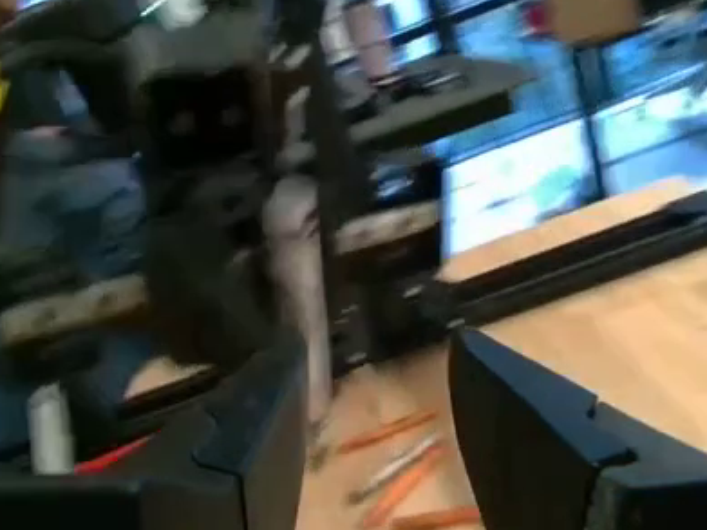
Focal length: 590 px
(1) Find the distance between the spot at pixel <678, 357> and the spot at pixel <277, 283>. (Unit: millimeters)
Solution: 420 mm
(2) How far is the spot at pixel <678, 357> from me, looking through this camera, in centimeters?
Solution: 49.2 cm
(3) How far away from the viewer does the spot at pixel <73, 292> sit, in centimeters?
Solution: 20.1 cm
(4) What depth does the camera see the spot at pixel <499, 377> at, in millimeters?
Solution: 83 mm
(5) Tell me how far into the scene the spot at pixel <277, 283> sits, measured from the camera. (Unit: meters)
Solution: 0.198 m
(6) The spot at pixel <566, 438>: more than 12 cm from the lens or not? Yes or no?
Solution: no
